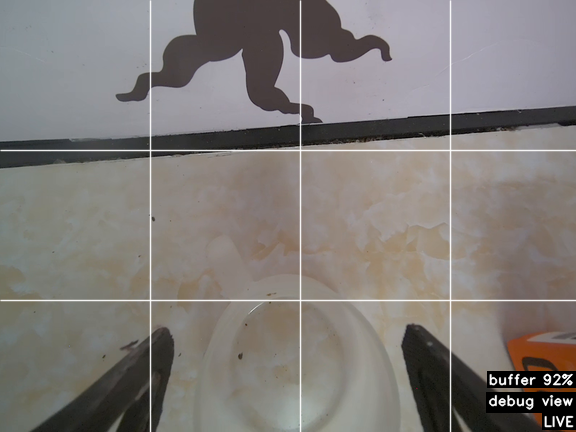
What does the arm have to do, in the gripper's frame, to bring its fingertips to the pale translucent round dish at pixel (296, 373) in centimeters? 0.8cm to the right, 8.1cm down and 3.7cm forward in the gripper frame.
